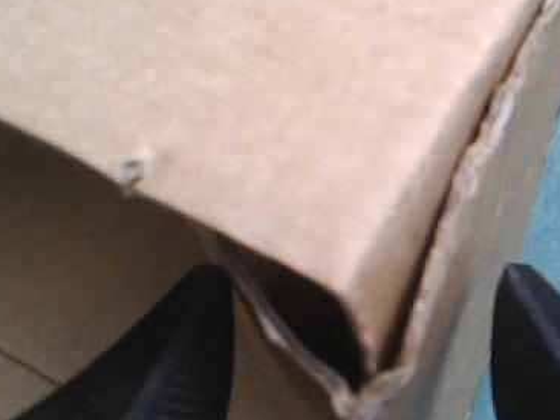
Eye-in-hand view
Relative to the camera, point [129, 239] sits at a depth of 300 millimeters.
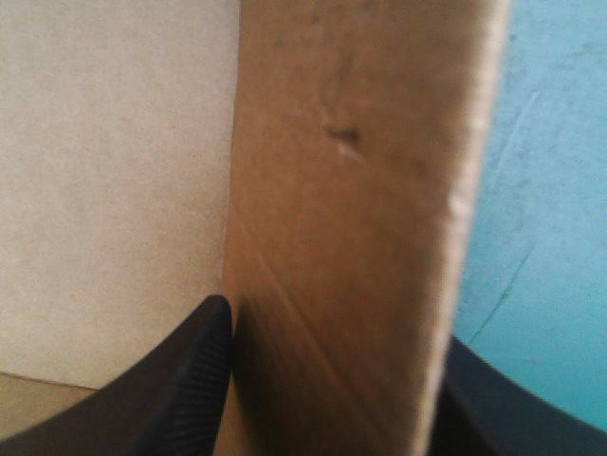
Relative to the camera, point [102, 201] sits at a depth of 163 millimeters.
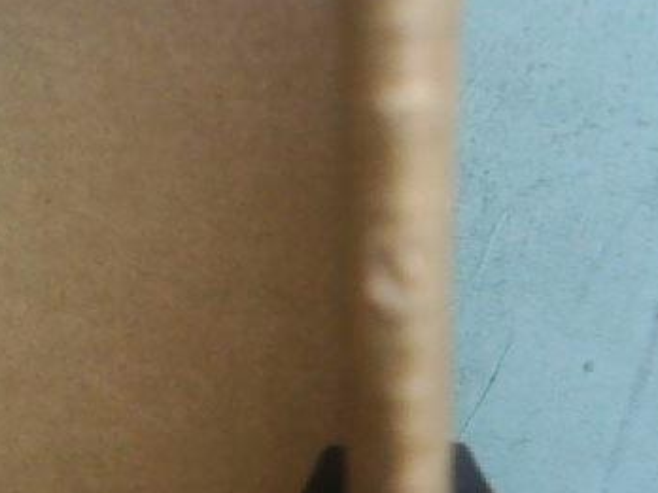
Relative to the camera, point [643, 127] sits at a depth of 373 millimeters.
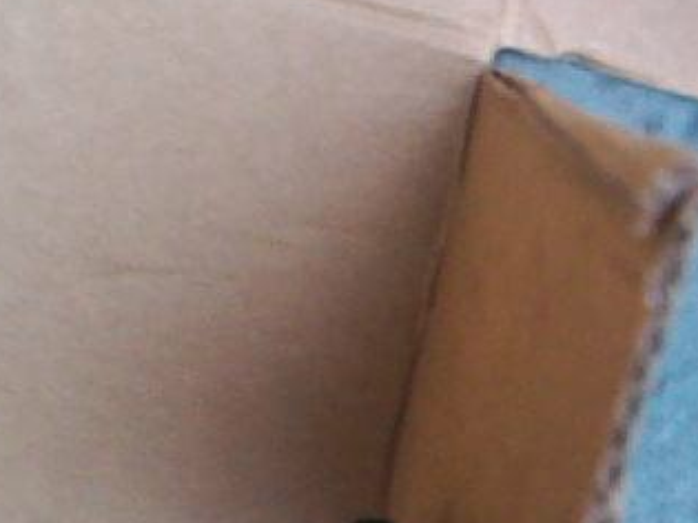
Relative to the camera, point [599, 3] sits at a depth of 145 millimeters.
